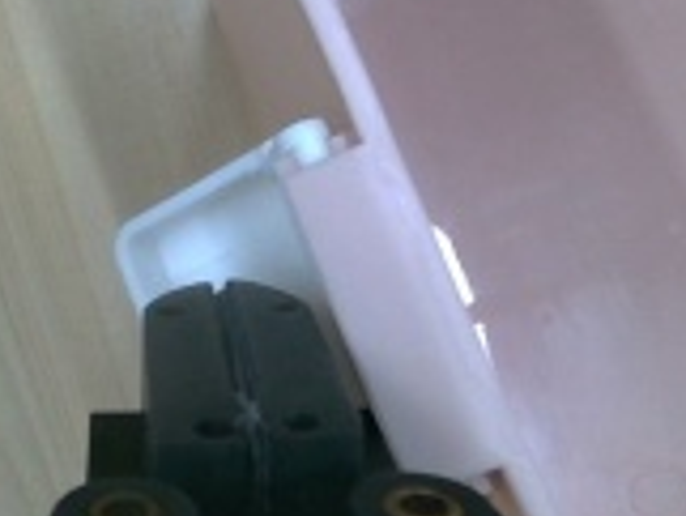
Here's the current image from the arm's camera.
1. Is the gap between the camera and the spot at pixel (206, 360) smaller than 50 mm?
Nope
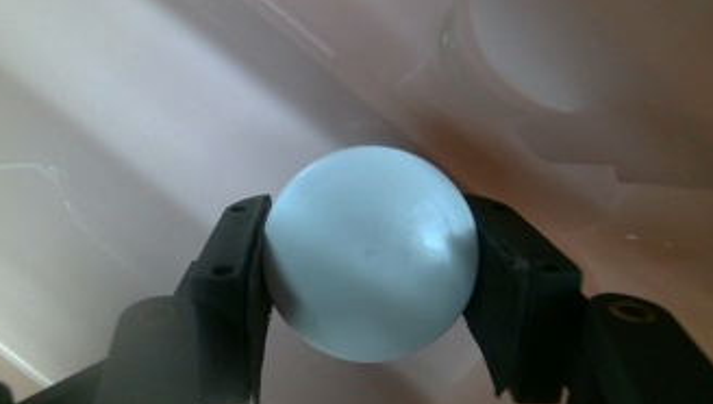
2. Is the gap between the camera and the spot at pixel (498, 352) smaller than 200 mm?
Yep
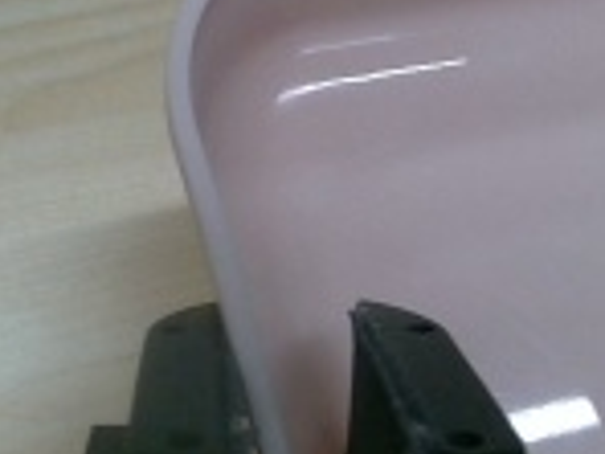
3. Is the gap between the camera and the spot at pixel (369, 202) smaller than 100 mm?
Nope
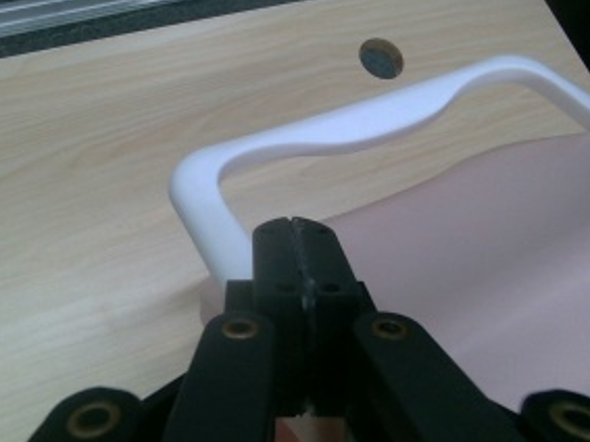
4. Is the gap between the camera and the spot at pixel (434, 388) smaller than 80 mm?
Yep
